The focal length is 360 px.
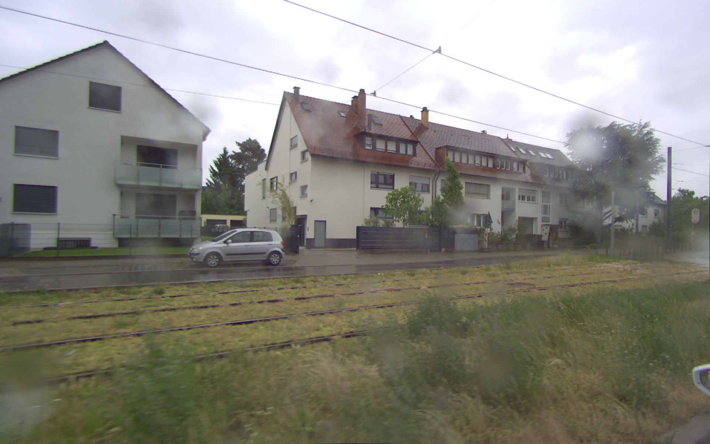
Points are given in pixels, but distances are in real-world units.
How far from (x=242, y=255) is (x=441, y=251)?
13940mm

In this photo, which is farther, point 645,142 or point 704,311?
point 645,142

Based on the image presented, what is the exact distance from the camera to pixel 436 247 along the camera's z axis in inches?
1014

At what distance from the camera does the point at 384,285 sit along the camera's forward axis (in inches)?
391

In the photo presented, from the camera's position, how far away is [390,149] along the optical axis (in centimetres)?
3024

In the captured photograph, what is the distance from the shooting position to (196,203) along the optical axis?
22.5 metres

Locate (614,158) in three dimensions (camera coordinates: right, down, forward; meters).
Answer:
(25.34, -6.24, 36.02)

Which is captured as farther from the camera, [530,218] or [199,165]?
[530,218]

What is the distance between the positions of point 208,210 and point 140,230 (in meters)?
39.7

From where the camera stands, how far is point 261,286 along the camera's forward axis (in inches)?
363

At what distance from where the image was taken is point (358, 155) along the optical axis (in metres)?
27.3

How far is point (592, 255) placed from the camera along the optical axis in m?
19.4

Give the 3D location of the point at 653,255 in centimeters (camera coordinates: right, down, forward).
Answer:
(1847, 182, 2270)

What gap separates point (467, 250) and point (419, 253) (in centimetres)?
514

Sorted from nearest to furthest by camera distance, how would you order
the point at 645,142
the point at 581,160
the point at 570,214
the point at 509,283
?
the point at 509,283, the point at 645,142, the point at 581,160, the point at 570,214

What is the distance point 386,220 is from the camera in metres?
24.5

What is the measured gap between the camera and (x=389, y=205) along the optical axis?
998 inches

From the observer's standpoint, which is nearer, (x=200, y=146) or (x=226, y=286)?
(x=226, y=286)

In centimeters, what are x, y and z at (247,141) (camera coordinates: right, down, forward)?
(-2012, -1456, 6679)

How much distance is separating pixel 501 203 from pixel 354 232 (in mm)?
17090

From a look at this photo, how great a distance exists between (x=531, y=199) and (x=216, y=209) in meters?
45.8

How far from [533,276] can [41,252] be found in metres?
19.6

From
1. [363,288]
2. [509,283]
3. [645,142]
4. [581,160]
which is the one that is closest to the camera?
[363,288]
